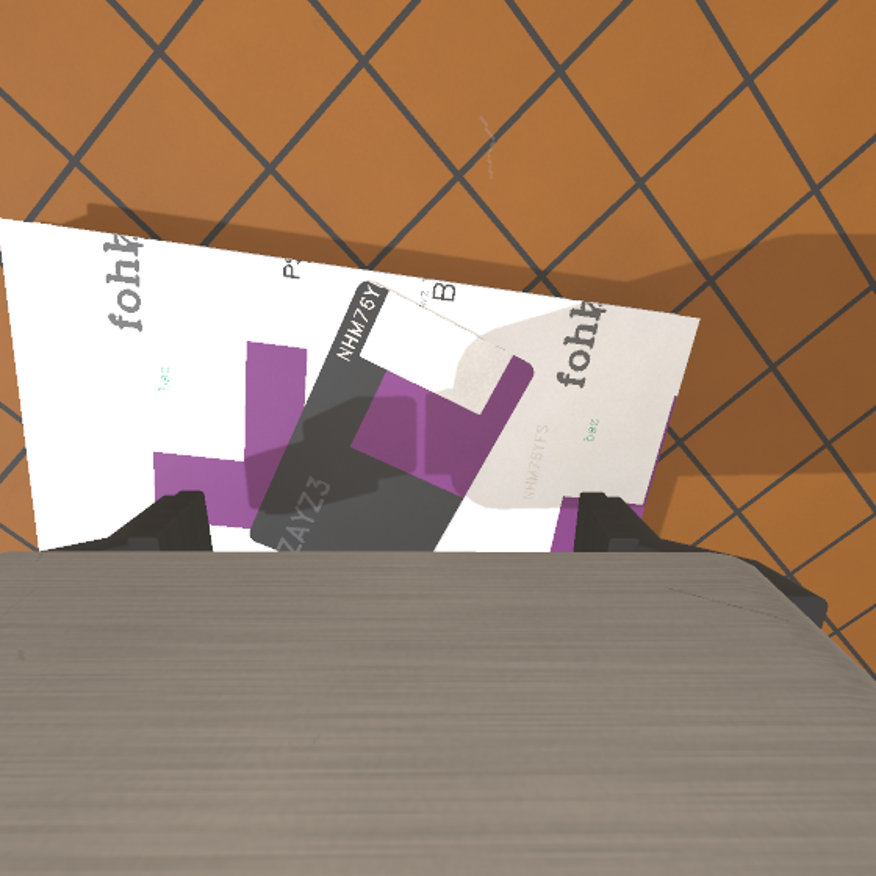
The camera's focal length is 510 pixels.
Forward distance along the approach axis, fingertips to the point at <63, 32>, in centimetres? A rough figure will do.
approximately 3 centimetres

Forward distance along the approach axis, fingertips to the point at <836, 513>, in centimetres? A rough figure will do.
approximately 4 centimetres

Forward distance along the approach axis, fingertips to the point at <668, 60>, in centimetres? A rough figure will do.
approximately 3 centimetres

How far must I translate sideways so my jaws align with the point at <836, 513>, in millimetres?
153 millimetres right

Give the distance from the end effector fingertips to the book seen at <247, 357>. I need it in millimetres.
approximately 61 millimetres

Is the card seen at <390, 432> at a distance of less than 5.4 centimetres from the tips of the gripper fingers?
yes

